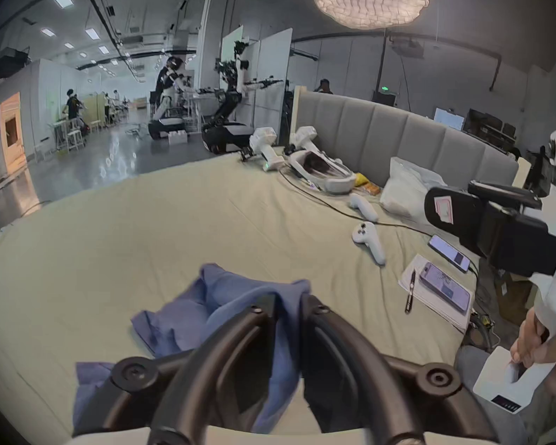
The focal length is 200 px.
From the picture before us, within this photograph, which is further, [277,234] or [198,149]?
[198,149]

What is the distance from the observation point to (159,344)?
24.1 cm

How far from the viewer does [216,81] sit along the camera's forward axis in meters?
4.287

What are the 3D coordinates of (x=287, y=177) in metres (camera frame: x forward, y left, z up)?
(0.789, -0.037, 0.181)

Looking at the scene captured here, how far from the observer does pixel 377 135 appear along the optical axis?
717 mm

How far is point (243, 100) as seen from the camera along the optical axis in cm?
332.5

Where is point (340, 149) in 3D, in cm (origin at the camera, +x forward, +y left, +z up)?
(89.4, -30.3, 35.4)

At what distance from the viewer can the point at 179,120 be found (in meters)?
3.093

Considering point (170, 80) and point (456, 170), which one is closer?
point (456, 170)

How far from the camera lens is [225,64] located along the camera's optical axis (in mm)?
1964

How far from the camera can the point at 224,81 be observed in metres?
2.204

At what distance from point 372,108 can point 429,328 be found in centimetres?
81.4

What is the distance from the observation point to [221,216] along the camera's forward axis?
53.9cm

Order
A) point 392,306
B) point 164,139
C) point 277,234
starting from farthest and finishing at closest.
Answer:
point 164,139 > point 277,234 > point 392,306

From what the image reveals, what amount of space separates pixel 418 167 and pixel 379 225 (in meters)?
0.308

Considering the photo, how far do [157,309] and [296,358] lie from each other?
313 mm

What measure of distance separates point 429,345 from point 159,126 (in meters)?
4.065

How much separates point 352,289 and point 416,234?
356mm

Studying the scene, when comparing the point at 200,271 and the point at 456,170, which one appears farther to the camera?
the point at 456,170

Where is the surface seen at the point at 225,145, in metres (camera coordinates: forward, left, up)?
(2.386, 0.689, 0.982)

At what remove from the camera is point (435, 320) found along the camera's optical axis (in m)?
0.298

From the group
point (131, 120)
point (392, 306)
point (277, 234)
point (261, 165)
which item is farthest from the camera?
point (131, 120)

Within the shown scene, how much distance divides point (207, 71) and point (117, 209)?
5493 mm
